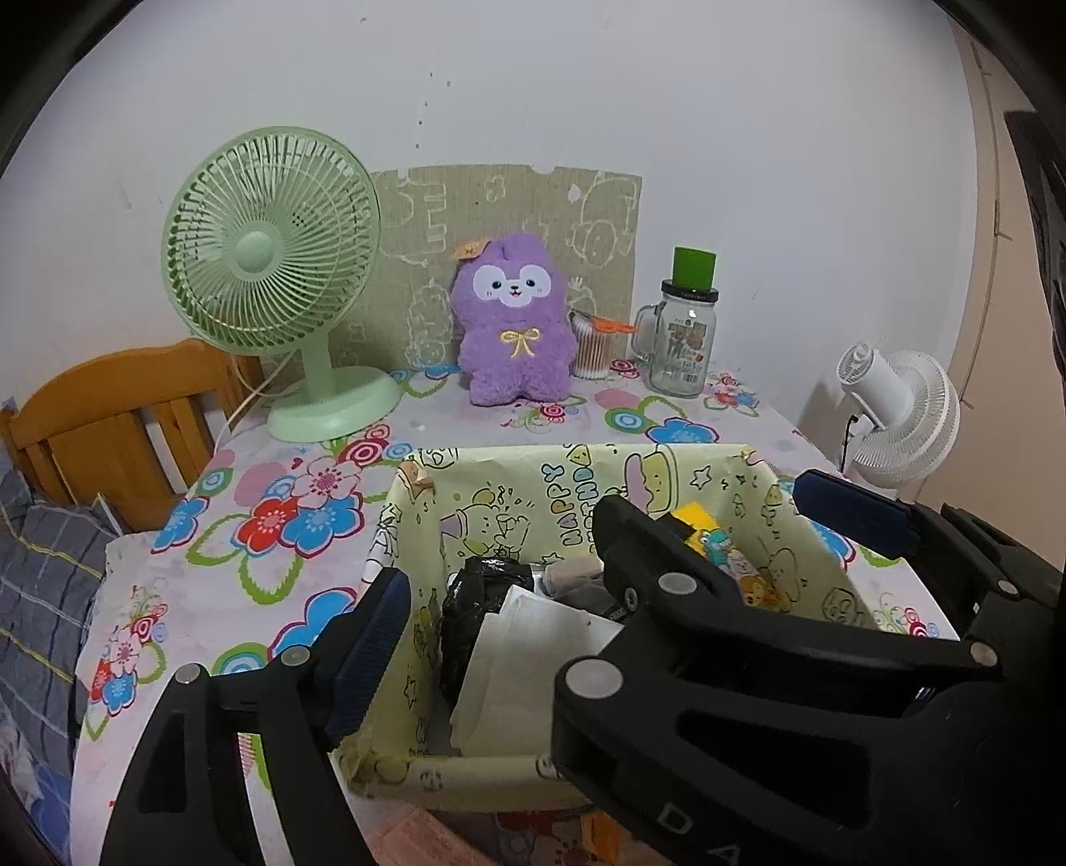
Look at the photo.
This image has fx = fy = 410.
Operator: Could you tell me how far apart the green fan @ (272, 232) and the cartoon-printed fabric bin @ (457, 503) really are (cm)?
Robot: It comes to 26.7 cm.
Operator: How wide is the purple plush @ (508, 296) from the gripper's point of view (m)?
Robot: 0.121 m
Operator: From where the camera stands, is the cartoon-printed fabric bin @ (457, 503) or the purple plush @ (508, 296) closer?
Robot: The cartoon-printed fabric bin is the nearer one.
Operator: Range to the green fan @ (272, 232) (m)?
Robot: I'd estimate 0.236 m.
